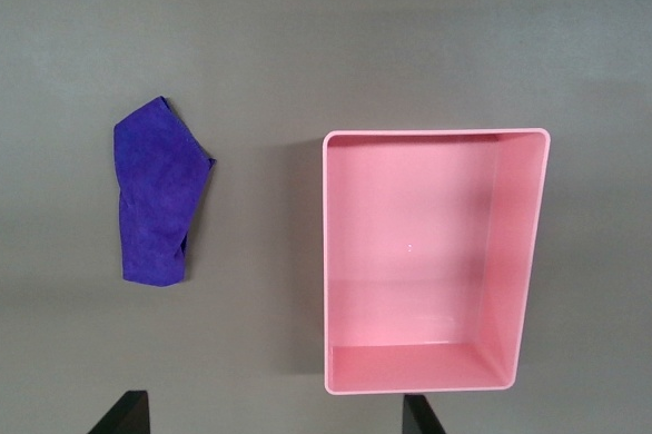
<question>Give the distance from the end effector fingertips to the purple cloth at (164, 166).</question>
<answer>438 millimeters.</answer>
